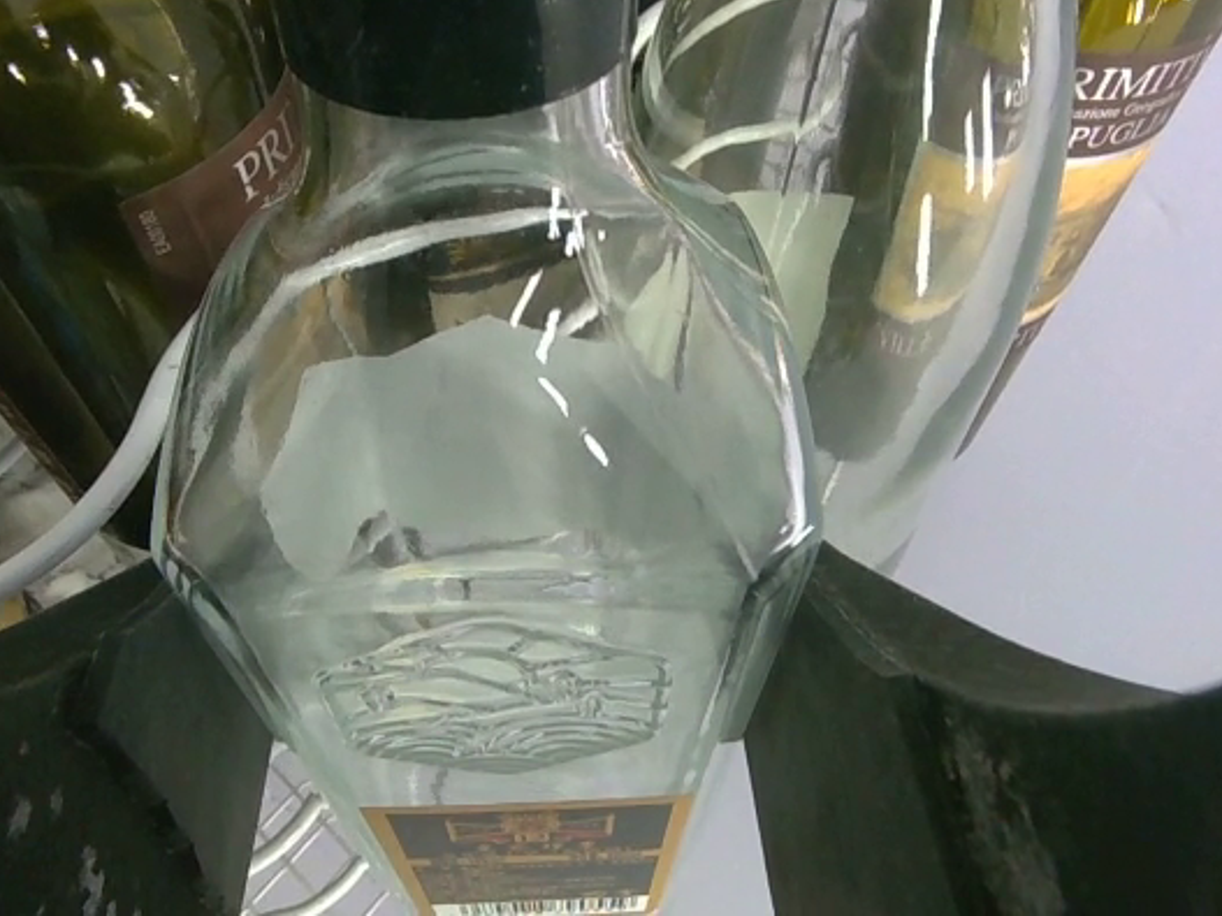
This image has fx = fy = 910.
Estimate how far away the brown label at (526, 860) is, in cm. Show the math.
Actual size: about 4.3 cm
Edges: (395, 866), (673, 855)
Size in the image = sqrt((673 - 395)^2 + (866 - 855)^2) = 278 px
Depth = focal length * actual size / size in the image = 910 * 4.3 / 278 = 14.1 cm
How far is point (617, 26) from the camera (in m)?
0.08
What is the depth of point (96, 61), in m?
0.13
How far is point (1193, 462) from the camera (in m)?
0.34
